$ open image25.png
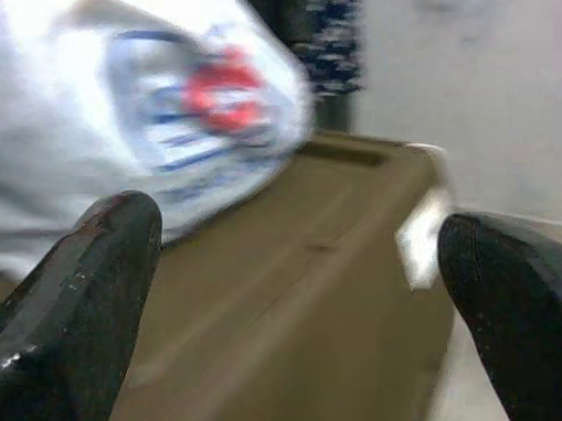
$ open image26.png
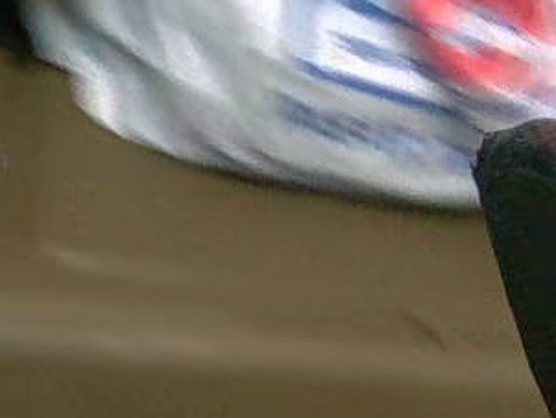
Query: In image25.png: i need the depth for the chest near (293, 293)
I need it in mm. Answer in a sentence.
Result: The chest near (293, 293) appears at a camera distance of 263 mm.
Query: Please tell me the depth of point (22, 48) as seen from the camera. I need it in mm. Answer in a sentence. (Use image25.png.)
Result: Point (22, 48) lies at roughly 264 mm from the camera.
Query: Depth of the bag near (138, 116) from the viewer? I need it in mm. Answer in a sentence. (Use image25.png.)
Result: The range from the camera to the bag near (138, 116) is 303 mm.
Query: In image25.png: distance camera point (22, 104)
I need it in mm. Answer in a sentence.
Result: The camera is separated from point (22, 104) by 258 mm.
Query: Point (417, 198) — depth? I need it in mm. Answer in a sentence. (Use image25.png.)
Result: In camera coordinates, point (417, 198) has a depth of 373 mm.
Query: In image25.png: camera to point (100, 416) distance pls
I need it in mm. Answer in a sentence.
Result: The depth of point (100, 416) is 74 mm.
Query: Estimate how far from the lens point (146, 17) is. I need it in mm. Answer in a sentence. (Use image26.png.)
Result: Point (146, 17) sits 295 mm from the camera.
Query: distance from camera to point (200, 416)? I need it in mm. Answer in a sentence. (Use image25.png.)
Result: The estimated depth of point (200, 416) from the camera is 198 mm.
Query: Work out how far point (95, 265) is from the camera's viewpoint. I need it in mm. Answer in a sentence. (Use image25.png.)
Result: The depth at point (95, 265) is 67 mm.
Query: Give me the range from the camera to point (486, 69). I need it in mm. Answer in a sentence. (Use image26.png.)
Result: The camera sees point (486, 69) at a depth of 317 mm.
